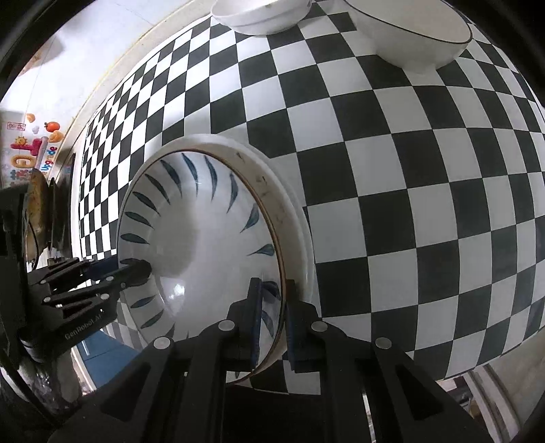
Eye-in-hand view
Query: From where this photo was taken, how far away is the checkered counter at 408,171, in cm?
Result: 12.6
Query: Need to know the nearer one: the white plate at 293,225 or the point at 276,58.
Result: white plate at 293,225
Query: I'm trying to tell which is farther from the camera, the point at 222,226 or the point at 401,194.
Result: point at 222,226
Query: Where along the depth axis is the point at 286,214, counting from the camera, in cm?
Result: 10.9
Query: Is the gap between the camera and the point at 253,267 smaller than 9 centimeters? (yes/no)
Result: no
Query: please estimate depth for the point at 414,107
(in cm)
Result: 11.9
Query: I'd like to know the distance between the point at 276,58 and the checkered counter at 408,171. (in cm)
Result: 16.6
